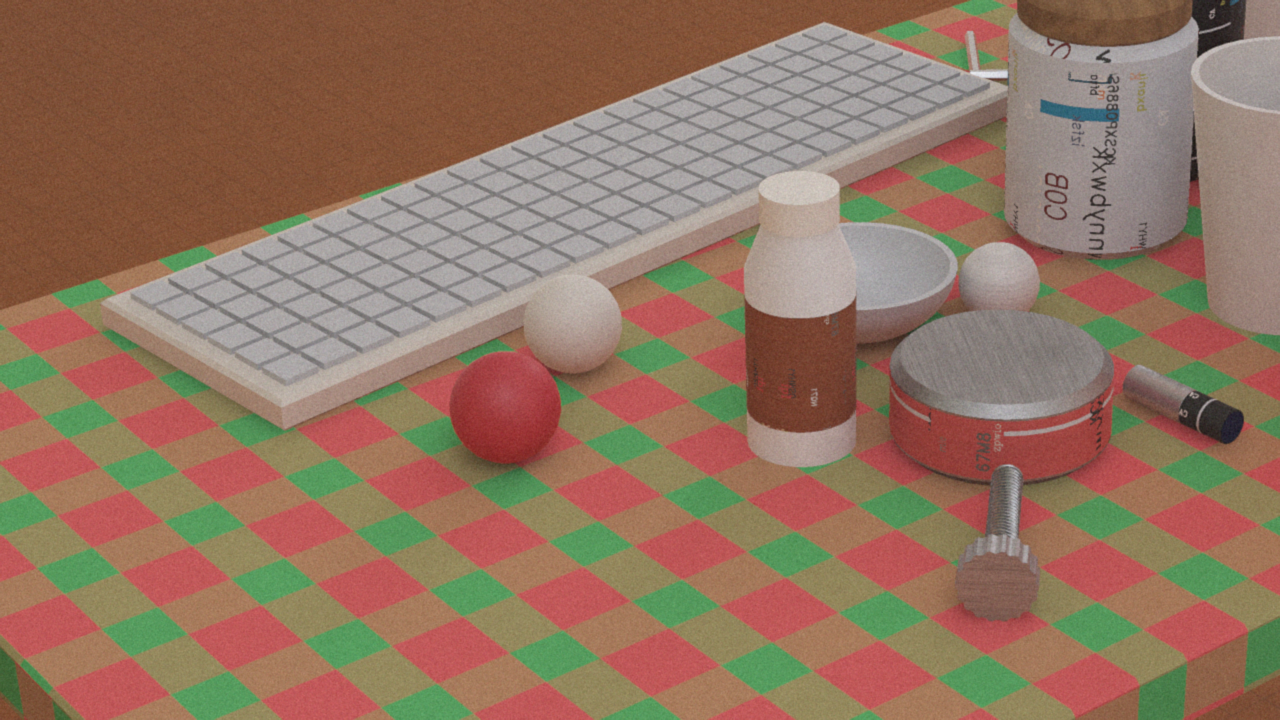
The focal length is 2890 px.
Work out how much farther the hex key at column 976, row 63 lies from the camera than the bottle at column 800, row 325 does.
=> 0.36 meters.
If I'm looking through this camera, how far away is the battery at column 1183, row 404?
=> 1.11 meters.
Is the camera more than 2.7 meters away from the point at column 1042, row 152?
=> No.
